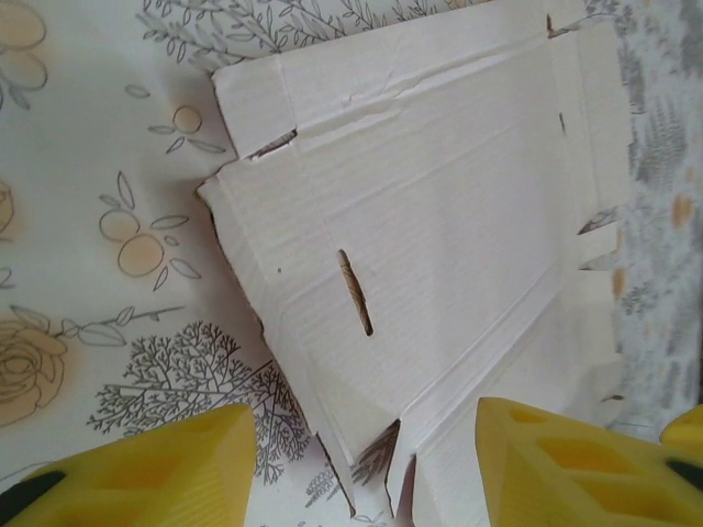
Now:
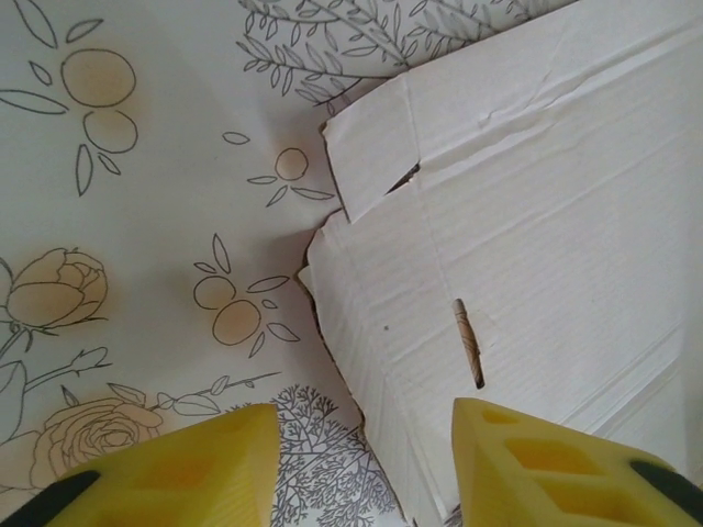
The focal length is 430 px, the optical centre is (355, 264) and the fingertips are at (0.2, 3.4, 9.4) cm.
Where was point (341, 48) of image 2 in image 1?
[225, 32]
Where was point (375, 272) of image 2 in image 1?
[265, 219]
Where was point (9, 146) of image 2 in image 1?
out of view
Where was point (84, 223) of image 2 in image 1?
out of view
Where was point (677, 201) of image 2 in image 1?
[508, 183]
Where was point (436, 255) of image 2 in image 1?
[317, 208]
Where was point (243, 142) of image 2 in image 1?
[143, 95]
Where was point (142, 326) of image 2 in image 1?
[48, 251]
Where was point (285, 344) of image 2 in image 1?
[187, 280]
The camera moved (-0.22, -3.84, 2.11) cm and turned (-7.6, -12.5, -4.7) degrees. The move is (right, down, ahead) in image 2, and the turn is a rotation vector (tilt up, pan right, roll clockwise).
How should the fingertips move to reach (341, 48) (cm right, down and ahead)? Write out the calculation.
Match in image 1: (225, 32)
Lens distortion: small
With the camera's turn undone = (225, 32) rotated by (7.6, 12.5, 4.7) degrees = (338, -44)
Disparity in y = -44 − 48 = -92 px
Pixels from centre = -44 − 264 = -308 px
Depth = (focal length × move down − pixels from centre × move ahead) / disparity = (430 × (-3.84) − (-308) × 2.11) / (-92) = (-1651.2 − (-649.88)) / (-92) = -1001.32 / (-92) = 10.9 cm
Right of the camera = (x − centre x) × depth / focal length = (341 − 355) × 10.9 / 430 = -0.4 cm
Down from the camera = (y − centre y) × depth / focal length = (48 − 264) × 10.9 / 430 = -5.5 cm
Offset = (right, down, depth) − fingertips = (-0.4, -5.5, 10.9) − (0.2, 3.4, 9.4) = (-0.6, -8.9, 1.5) cm
Is that point where the fingertips would close? no
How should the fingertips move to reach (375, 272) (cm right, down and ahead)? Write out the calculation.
Match in image 1: (265, 219)
Lens distortion: small
With the camera's turn undone = (265, 219) rotated by (7.6, 12.5, 4.7) degrees = (365, 158)
Disparity in y = 158 − 272 = -114 px
Pixels from centre = 158 − 264 = -106 px
Depth = (focal length × move down − pixels from centre × move ahead) / disparity = (430 × (-3.84) − (-106) × 2.11) / (-114) = (-1651.2 − (-223.66)) / (-114) = -1427.54 / (-114) = 12.5 cm
Right of the camera = (x − centre x) × depth / focal length = (375 − 355) × 12.5 / 430 = 0.6 cm
Down from the camera = (y − centre y) × depth / focal length = (272 − 264) × 12.5 / 430 = 0.2 cm
Offset = (right, down, depth) − fingertips = (0.6, 0.2, 12.5) − (0.2, 3.4, 9.4) = (0.4, -3.2, 3.1) cm
Is that point where the fingertips would close? no
